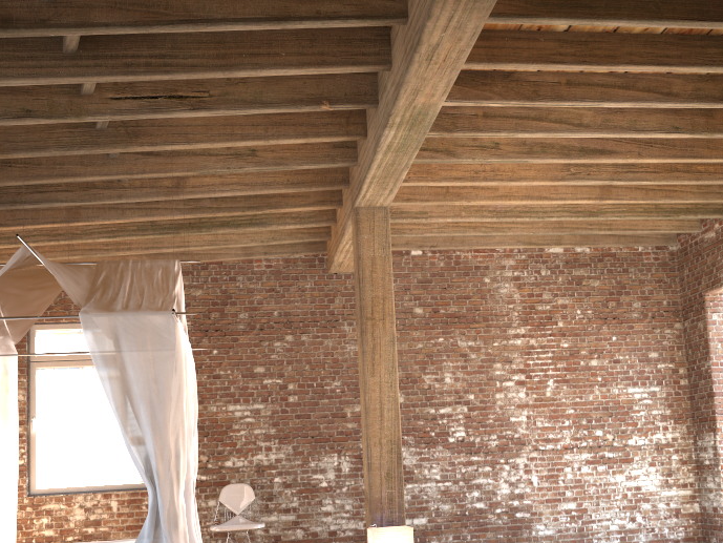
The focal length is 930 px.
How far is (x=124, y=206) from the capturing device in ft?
27.4

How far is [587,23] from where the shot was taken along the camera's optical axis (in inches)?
212

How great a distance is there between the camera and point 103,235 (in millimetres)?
8872

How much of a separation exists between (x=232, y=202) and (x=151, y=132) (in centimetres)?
184

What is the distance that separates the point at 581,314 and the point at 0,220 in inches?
244

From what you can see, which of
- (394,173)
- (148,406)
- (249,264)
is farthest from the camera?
(249,264)

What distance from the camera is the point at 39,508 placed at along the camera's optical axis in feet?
30.9

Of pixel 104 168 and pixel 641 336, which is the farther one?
pixel 641 336

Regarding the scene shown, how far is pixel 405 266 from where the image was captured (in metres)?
10.4

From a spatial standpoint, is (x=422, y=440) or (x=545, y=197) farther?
(x=422, y=440)

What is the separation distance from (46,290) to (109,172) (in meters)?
1.30

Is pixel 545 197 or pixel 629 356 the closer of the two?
pixel 545 197

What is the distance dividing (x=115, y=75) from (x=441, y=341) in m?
5.63

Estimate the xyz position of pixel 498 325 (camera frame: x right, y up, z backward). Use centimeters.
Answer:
(156, -61, -1043)

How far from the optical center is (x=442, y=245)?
1050 cm

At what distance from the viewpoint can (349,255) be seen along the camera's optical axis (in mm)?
9451

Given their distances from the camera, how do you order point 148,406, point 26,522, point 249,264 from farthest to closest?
point 249,264 > point 26,522 > point 148,406

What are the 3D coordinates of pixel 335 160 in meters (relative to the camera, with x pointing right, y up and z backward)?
(-0.21, 0.87, -7.45)

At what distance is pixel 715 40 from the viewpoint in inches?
240

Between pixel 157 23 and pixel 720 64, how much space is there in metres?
3.54

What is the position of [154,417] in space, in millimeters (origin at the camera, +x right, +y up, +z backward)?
(-1412, -1001, -6338)

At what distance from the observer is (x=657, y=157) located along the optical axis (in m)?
7.81

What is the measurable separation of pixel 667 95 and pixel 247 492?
5682 mm
